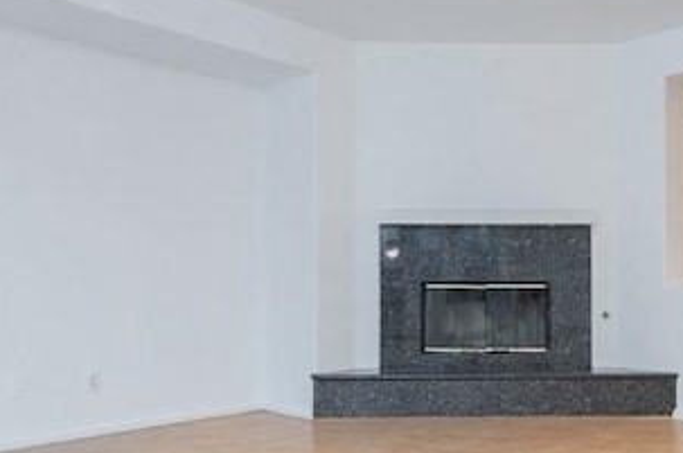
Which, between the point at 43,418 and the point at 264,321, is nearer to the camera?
the point at 43,418

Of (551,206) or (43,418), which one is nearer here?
(43,418)

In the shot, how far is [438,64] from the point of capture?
17.7 ft

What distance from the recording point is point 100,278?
185 inches

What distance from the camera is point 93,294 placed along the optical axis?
15.3 feet

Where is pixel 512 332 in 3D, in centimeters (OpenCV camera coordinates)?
(127, 78, 520)

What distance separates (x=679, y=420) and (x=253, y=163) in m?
3.51

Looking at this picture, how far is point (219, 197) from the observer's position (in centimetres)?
533

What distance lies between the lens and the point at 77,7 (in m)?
3.99

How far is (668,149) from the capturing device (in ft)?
16.3

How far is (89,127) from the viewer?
4.72 metres

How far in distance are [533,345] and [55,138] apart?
135 inches

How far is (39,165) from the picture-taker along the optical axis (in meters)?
4.48

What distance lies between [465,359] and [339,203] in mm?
1443

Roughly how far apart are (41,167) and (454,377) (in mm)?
2911

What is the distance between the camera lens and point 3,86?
437cm

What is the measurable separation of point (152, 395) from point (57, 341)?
743 millimetres

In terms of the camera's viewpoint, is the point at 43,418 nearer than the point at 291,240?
Yes

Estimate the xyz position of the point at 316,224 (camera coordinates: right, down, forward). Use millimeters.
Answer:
(-156, -8, 5079)

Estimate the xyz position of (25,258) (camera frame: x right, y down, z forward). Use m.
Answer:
(-1.81, 0.19, 4.41)

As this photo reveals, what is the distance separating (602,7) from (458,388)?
2661mm
